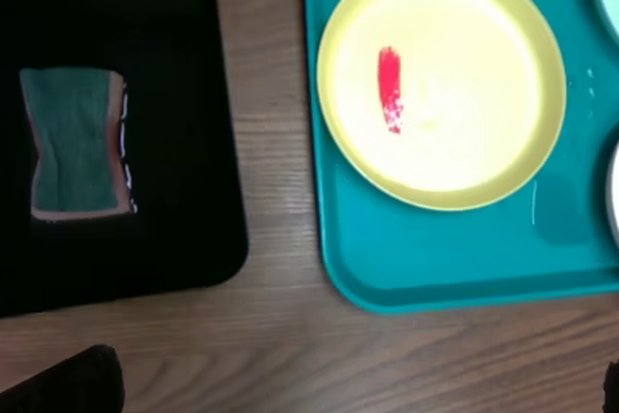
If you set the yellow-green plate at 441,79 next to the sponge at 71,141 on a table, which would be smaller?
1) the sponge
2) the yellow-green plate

1)

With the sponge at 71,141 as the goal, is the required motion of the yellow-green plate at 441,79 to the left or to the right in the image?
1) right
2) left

2)

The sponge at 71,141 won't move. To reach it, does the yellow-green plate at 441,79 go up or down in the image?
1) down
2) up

1)

